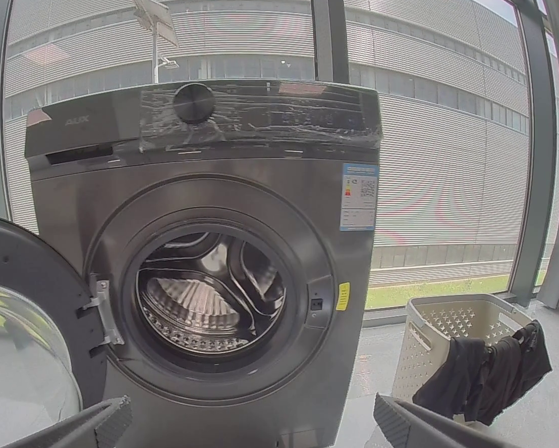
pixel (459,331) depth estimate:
779 mm.
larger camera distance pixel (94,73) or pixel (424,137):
Pixel (424,137).
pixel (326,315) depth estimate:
467 mm.
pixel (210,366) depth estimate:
473 mm.
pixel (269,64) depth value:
994 mm.
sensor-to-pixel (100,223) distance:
362 mm.
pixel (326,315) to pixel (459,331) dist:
657 mm.
